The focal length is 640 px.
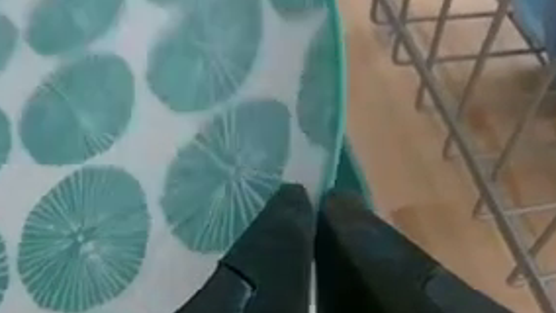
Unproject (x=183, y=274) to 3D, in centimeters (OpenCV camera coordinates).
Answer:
(-2.0, 2.5, 13.9)

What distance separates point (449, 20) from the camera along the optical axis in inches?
13.69

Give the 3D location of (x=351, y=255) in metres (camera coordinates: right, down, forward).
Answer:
(0.009, 0.012, 0.079)

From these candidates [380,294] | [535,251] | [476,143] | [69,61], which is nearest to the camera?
[380,294]

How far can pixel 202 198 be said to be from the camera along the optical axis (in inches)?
5.63

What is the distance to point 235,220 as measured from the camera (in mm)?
137

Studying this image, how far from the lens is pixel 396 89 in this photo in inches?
12.16

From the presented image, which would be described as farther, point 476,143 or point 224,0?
point 476,143

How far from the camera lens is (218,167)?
14.3 cm

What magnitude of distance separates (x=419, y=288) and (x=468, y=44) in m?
0.292

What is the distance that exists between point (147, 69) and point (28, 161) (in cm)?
4.0

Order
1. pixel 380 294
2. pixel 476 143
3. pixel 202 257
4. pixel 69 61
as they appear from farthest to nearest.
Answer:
pixel 476 143, pixel 69 61, pixel 202 257, pixel 380 294

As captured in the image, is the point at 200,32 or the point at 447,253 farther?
the point at 447,253

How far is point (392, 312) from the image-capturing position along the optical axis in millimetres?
66

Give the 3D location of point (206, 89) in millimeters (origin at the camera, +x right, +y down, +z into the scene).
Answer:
(-17, -16, 152)

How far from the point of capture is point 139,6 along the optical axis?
16.7cm

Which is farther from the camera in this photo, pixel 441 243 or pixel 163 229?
pixel 441 243

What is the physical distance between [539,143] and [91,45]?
0.219 metres

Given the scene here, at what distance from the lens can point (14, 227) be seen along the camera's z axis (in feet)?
0.522

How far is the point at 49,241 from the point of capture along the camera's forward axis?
154 mm

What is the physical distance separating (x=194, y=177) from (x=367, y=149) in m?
0.149

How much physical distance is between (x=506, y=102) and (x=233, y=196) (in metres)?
0.217
